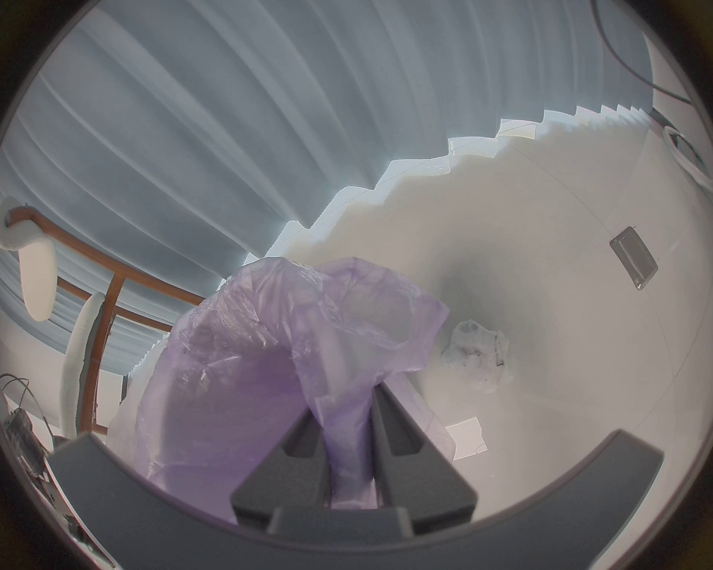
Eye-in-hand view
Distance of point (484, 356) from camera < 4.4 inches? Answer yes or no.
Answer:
No
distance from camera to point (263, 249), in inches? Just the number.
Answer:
22.9
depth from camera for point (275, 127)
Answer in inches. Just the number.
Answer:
13.6
